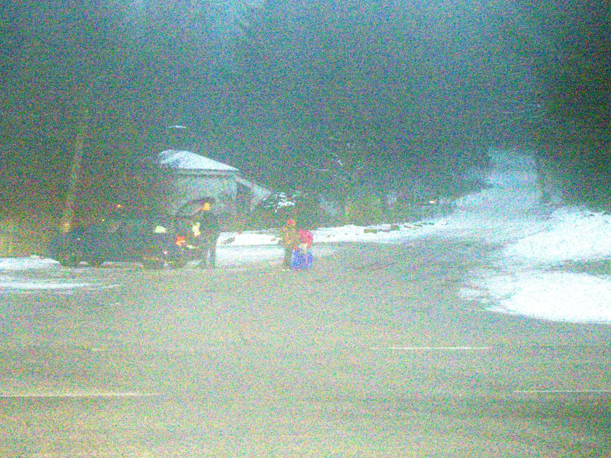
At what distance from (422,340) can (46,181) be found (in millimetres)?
27059

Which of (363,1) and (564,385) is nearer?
(564,385)

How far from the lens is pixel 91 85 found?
1615 inches

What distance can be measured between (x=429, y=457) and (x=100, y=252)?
29146 millimetres

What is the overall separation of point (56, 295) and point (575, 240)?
29.8m

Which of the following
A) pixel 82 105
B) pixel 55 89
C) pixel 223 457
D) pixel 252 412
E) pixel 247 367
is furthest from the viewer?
pixel 55 89

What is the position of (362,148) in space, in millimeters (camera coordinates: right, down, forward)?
(2814, -3967, 69168)

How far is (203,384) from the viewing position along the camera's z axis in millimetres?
11730

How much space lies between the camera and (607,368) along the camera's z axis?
13.6 m

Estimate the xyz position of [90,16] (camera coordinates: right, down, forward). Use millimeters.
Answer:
(-5969, -5856, 38516)

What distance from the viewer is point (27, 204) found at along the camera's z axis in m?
42.9

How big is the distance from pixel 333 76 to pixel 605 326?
161 ft

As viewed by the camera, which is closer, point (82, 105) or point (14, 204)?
point (82, 105)

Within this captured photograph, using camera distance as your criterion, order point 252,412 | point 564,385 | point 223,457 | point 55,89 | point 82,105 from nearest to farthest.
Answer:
point 223,457 < point 252,412 < point 564,385 < point 82,105 < point 55,89

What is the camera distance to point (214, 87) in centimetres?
4132

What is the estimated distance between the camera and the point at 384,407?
34.7ft

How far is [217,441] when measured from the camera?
9207mm

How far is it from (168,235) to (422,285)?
9.29 meters

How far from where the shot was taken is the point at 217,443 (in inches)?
352

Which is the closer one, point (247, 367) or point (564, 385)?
point (564, 385)

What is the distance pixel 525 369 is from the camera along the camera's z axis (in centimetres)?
1292

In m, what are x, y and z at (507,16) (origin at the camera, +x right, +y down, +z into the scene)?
(5.59, -5.86, 38.68)

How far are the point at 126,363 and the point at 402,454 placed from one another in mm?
5366
